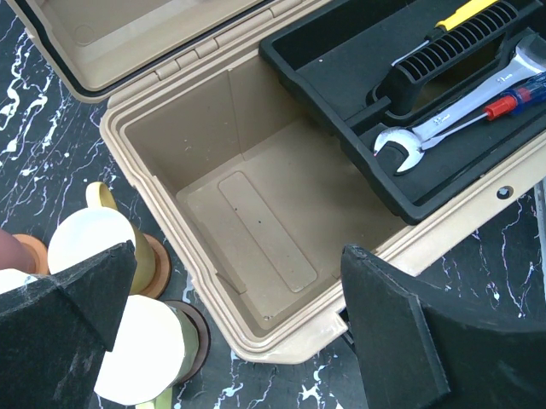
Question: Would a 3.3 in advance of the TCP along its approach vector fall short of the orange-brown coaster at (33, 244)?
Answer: yes

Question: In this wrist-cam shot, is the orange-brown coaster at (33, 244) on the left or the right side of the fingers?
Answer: left

